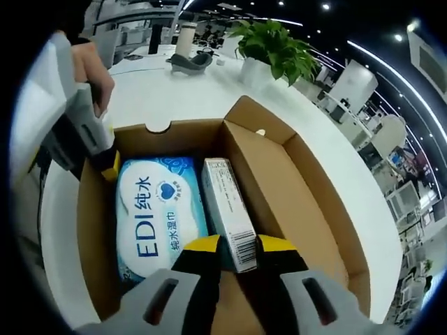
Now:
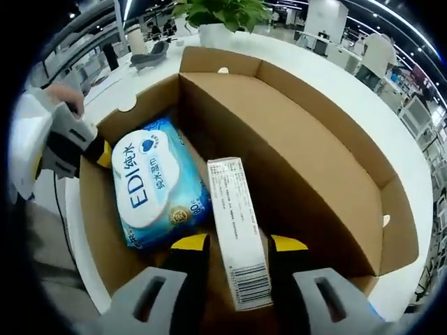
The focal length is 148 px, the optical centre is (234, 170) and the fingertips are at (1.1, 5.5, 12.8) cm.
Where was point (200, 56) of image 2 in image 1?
[248, 111]
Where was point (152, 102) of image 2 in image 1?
[184, 136]
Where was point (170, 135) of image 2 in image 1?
[192, 190]
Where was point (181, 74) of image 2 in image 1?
[225, 121]
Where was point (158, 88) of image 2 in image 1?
[197, 126]
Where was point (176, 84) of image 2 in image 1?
[215, 128]
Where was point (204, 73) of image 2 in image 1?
[244, 129]
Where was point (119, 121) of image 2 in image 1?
[142, 138]
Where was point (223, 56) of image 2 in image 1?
[267, 118]
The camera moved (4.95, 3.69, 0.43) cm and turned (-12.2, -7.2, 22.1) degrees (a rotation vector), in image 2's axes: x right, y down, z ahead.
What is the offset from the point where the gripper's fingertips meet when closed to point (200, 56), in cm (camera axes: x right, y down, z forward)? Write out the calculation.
In image 1: (248, 111)
Lens distortion: too large to triangulate
Estimated depth ≈ 14.9 cm
Right of the camera ≈ -4.6 cm
Down from the camera ≈ -15.1 cm
Offset = (right, down, depth) - fingertips = (-4.6, -15.1, 14.9) - (1.1, 5.5, 12.8) = (-5.7, -20.6, 2.1) cm
Between the fingers? no
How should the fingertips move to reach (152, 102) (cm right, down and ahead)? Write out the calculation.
In image 1: (184, 136)
Lens distortion: too large to triangulate
Estimated depth ≈ 15.1 cm
Right of the camera ≈ -10.4 cm
Down from the camera ≈ -8.7 cm
Offset = (right, down, depth) - fingertips = (-10.4, -8.7, 15.1) - (1.1, 5.5, 12.8) = (-11.5, -14.2, 2.3) cm
Between the fingers? no
